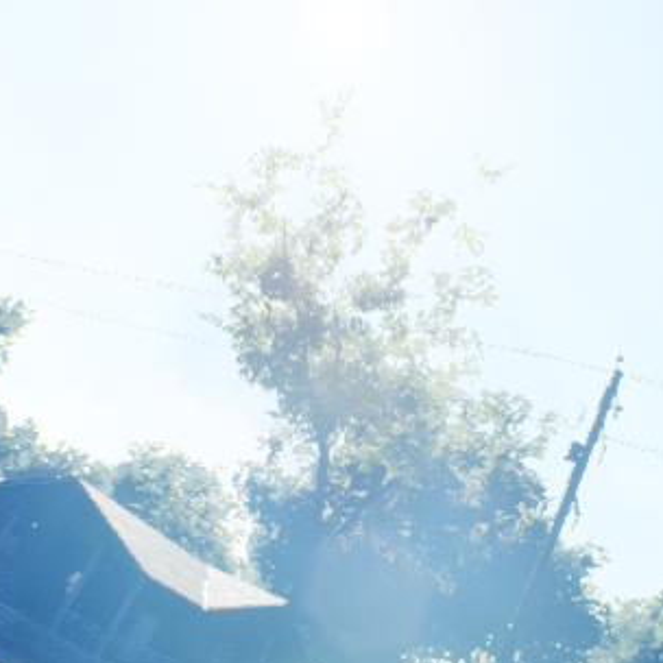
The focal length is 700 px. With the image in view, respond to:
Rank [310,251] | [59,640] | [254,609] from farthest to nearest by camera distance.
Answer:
1. [254,609]
2. [59,640]
3. [310,251]

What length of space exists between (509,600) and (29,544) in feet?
119

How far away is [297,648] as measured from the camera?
3566 cm

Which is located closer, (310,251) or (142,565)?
(310,251)

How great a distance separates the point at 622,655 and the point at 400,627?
947 inches

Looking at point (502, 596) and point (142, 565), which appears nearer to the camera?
point (142, 565)

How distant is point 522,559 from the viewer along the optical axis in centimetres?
5104

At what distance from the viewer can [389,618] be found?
149 ft

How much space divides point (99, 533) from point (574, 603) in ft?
127

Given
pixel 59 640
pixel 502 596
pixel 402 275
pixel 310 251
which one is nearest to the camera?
pixel 402 275

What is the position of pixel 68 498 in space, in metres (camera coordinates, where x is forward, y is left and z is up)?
(28.62, 10.86, -7.14)

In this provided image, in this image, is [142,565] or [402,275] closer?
[402,275]

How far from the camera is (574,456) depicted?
13913 mm

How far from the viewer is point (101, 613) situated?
30400 millimetres

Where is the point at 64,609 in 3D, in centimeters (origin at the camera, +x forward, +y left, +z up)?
(2531, 1011, -1065)

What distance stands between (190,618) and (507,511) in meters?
27.5

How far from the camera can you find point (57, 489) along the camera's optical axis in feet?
95.5

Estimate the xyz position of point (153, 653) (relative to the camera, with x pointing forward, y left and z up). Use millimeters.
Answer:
(26150, 7090, -12906)

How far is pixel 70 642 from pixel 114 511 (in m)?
5.65

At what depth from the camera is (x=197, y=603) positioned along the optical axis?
2693cm

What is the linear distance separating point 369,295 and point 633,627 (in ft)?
186

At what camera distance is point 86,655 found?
23.6 m

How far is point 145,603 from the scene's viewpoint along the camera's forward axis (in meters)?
30.0
